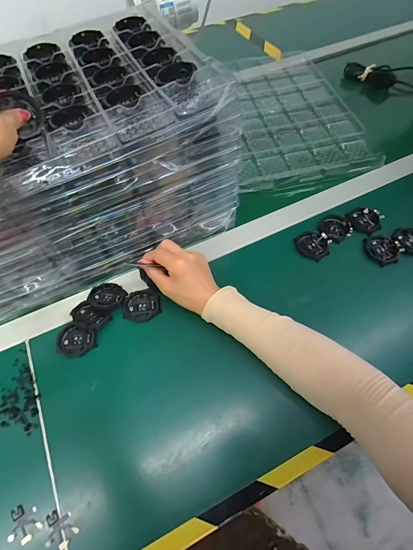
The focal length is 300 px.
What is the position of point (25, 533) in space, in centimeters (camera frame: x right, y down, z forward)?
(-19.1, 27.2, 31.4)

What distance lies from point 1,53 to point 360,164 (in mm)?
638

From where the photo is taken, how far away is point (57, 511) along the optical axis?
32.3 centimetres

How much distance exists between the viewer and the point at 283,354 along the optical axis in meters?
0.365

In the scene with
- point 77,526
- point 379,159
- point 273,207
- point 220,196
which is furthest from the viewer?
point 273,207

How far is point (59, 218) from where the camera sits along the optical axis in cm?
36.4

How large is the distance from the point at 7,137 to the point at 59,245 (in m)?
0.146

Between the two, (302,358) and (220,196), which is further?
(220,196)

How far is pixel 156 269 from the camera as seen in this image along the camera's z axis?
40.7 centimetres

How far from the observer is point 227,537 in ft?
1.474

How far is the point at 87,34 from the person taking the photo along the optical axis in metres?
0.466

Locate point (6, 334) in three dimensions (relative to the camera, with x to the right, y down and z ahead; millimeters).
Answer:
(-289, 85, 432)

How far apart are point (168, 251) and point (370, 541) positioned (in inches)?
43.57

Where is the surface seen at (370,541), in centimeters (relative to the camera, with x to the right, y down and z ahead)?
(49.1, 79.8, 89.2)

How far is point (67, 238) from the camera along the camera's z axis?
1.270ft

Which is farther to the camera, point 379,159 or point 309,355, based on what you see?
point 379,159

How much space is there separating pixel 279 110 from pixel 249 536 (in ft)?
2.776

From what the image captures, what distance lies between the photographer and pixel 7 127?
0.276 metres

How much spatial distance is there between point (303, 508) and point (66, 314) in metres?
0.997

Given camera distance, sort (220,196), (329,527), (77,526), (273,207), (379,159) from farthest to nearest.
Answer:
1. (329,527)
2. (273,207)
3. (379,159)
4. (220,196)
5. (77,526)

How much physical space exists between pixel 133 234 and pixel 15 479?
1.078 ft

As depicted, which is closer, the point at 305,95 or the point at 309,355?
the point at 309,355

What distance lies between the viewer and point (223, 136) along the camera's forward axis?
0.384m
